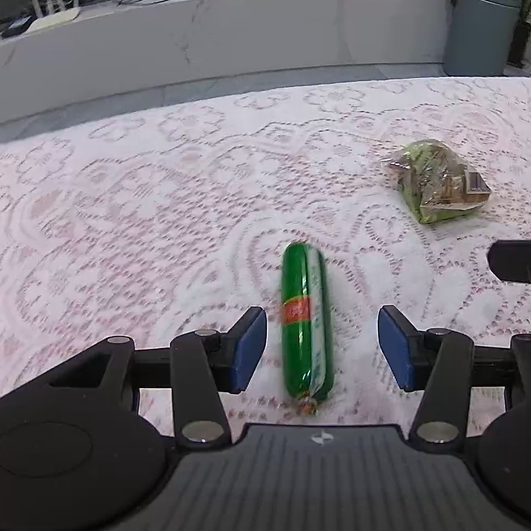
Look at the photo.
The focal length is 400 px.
**Question:** Width of the green sausage stick at pixel column 307, row 323 greater than 1 centimetre? True or false?
**Answer:** true

